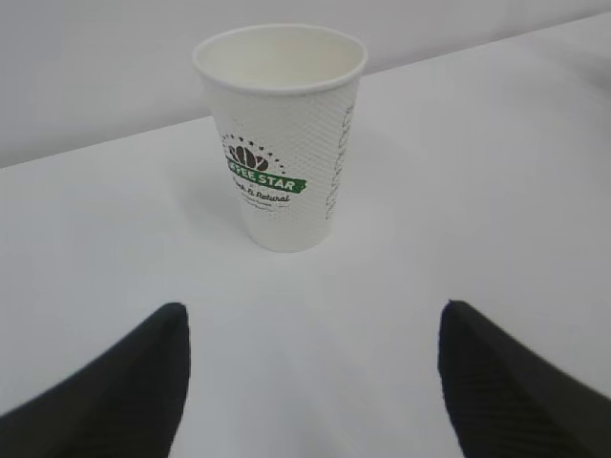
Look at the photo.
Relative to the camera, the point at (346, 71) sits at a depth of 255 mm.
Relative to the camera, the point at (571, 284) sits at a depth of 274 mm.
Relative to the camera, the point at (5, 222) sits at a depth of 325 mm.
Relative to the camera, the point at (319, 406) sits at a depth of 220 mm.
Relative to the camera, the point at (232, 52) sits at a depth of 264 mm.
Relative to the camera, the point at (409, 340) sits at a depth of 247 mm.
